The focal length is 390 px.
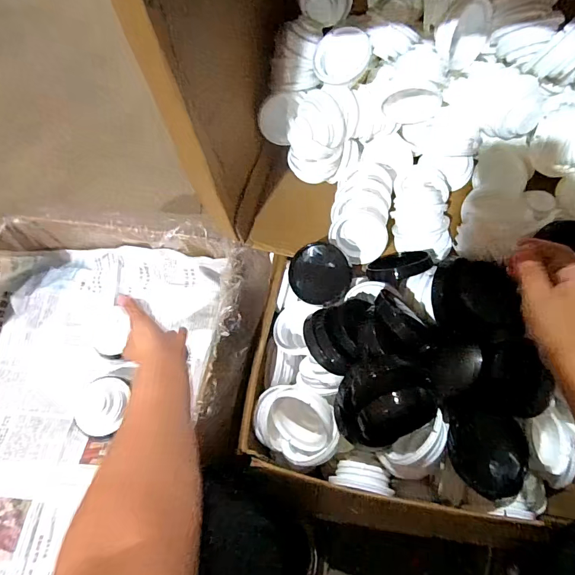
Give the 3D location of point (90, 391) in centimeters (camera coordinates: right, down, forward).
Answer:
(-29.9, 15.7, 64.5)

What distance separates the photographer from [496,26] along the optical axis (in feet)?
1.511

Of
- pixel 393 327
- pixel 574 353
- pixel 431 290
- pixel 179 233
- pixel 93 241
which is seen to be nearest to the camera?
pixel 574 353

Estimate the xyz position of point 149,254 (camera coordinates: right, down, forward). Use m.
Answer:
(-0.234, -0.063, 0.702)

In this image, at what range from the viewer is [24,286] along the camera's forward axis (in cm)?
71.1

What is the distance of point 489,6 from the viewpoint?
44.5cm

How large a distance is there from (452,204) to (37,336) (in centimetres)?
71.8

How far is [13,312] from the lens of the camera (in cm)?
69.9

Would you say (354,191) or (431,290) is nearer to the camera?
(431,290)

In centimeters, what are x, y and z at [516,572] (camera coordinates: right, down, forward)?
(23.4, 28.6, 39.0)

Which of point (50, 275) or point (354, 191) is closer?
point (354, 191)

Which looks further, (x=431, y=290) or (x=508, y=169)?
(x=508, y=169)

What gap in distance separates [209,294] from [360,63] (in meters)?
0.440

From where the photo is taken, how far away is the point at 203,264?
693 mm

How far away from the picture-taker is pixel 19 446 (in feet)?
2.041

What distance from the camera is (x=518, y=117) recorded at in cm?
46.8

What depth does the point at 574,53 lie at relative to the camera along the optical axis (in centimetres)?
42.7

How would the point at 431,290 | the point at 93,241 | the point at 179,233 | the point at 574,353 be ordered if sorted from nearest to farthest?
the point at 574,353 → the point at 431,290 → the point at 179,233 → the point at 93,241

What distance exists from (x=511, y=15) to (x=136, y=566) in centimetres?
67.5

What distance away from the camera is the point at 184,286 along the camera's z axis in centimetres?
70.7

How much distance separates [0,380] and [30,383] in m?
0.046

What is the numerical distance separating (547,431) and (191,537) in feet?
1.455

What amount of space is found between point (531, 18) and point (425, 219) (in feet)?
0.891
